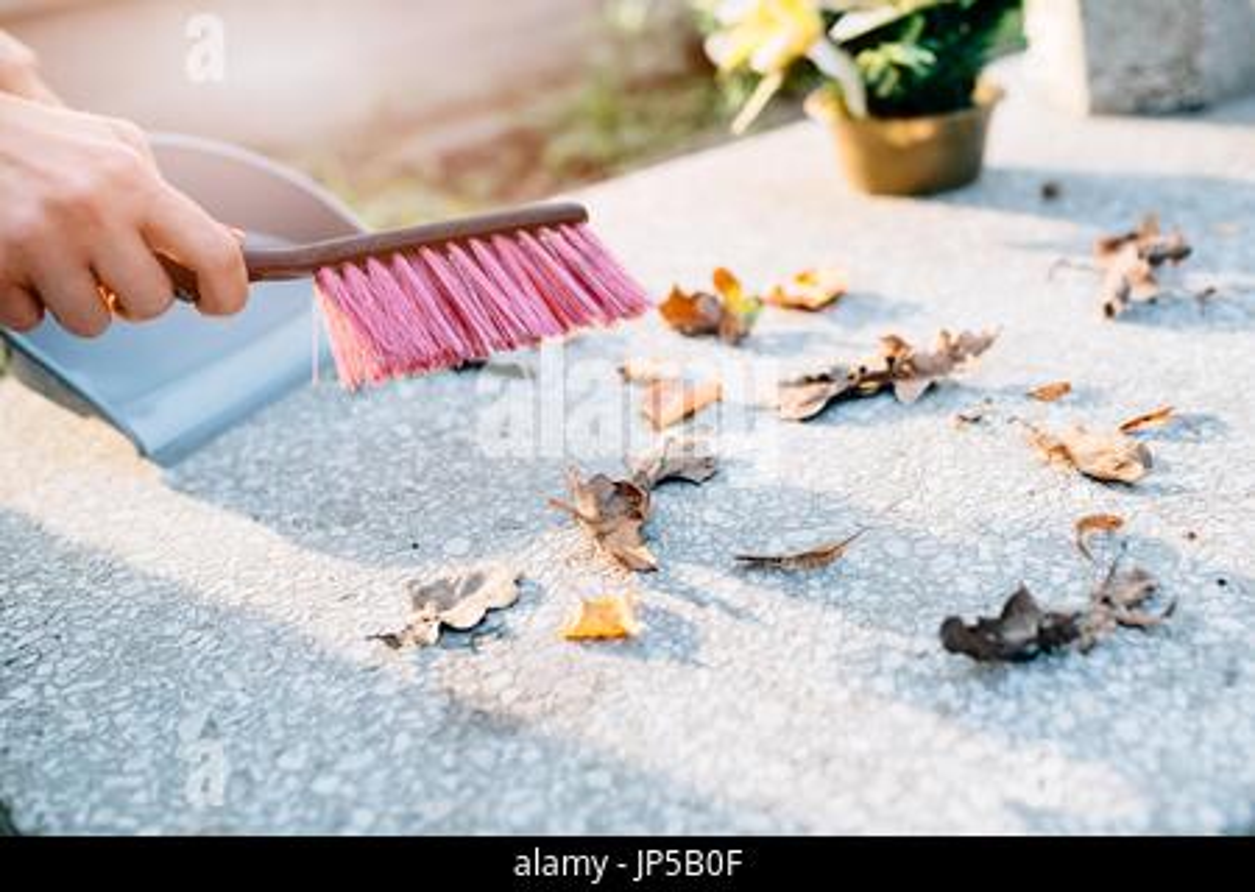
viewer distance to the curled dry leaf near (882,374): 41.7 inches
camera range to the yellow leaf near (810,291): 46.9 inches
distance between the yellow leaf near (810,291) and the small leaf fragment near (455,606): 15.5 inches
